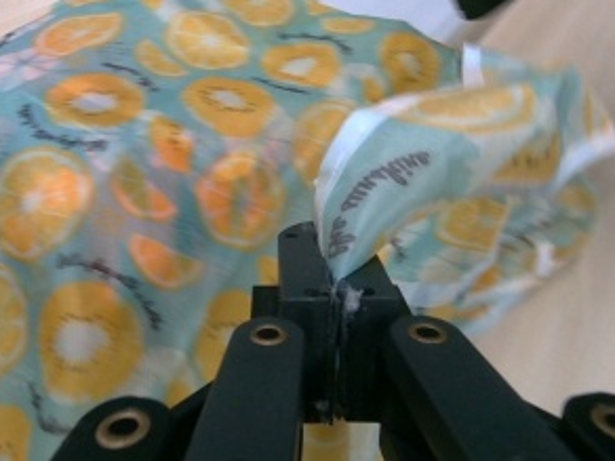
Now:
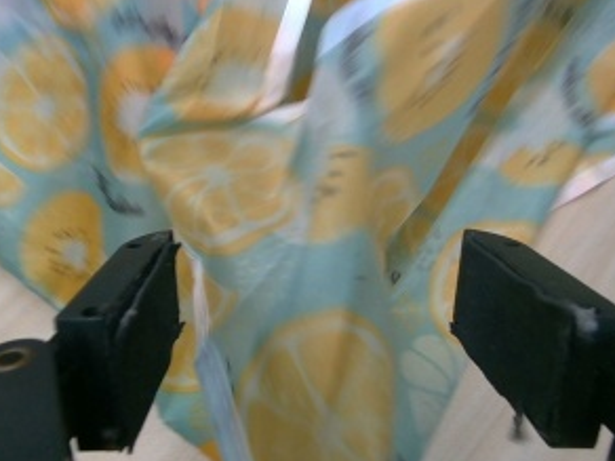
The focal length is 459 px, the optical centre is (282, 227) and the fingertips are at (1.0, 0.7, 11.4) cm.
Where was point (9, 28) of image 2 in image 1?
out of view
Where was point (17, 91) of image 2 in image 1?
out of view
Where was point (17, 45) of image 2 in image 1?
out of view
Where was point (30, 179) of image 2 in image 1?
out of view
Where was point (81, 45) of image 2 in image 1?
[25, 273]
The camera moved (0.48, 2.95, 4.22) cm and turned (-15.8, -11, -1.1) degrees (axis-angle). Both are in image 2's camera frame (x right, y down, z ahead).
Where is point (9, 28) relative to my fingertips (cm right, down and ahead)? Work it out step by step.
In image 1: out of view, so can't triangulate
Estimated depth ≈ 17.8 cm
Right of the camera = (x - centre x) * depth / focal length = (9 - 282) * 17.8 / 459 = -10.6 cm
Down from the camera = (y - centre y) * depth / focal length = (28 - 227) * 17.8 / 459 = -7.7 cm
From the fingertips = (right, down, depth) - fingertips = (-10.6, -7.7, 17.8) - (1.0, 0.7, 11.4) = (-11.6, -8.4, 6.4) cm
Is that point where the fingertips would close? no
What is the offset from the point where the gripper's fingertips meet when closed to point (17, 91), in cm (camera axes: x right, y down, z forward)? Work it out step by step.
In image 1: out of view, so can't triangulate
Estimated depth ≈ 18.2 cm
Right of the camera = (x - centre x) * depth / focal length = (17 - 282) * 18.2 / 459 = -10.5 cm
Down from the camera = (y - centre y) * depth / focal length = (91 - 227) * 18.2 / 459 = -5.4 cm
From the fingertips = (right, down, depth) - fingertips = (-10.5, -5.4, 18.2) - (1.0, 0.7, 11.4) = (-11.5, -6.1, 6.8) cm
Is that point where the fingertips would close? no
